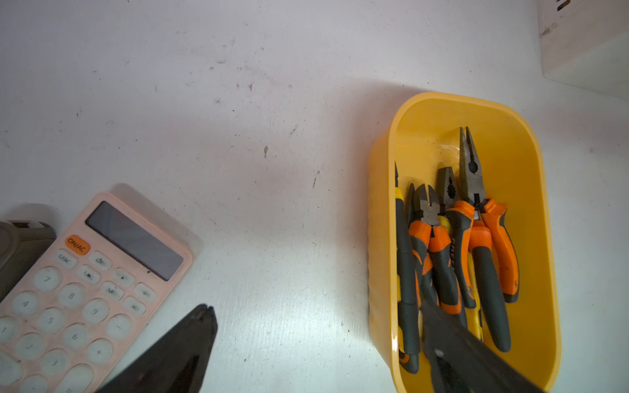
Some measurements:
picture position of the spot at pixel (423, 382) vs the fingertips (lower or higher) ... Lower
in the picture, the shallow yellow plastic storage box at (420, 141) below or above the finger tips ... Above
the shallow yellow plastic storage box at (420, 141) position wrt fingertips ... 12 cm right, 2 cm up, 19 cm forward
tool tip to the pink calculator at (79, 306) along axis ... 5 cm
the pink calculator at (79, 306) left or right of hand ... Left
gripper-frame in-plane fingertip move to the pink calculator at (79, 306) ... 17 cm left, 5 cm down
